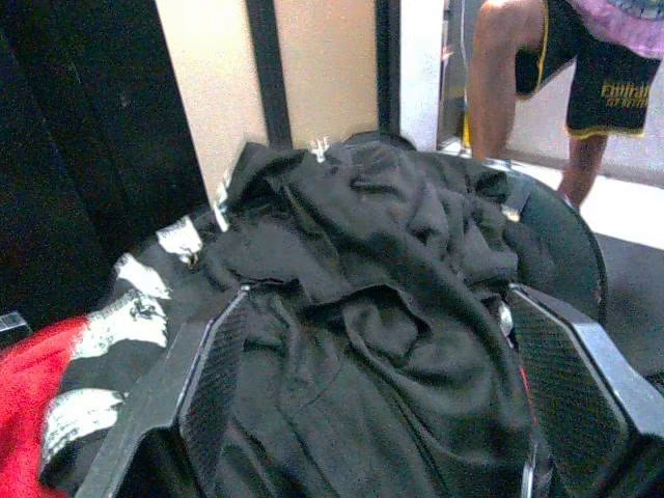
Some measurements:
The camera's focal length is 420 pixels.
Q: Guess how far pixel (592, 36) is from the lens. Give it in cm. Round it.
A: ~91 cm
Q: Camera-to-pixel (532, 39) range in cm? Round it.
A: ~86 cm
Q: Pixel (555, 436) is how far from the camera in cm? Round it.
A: ~9 cm
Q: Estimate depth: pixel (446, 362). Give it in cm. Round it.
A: ~21 cm
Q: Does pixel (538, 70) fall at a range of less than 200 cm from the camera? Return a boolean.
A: true
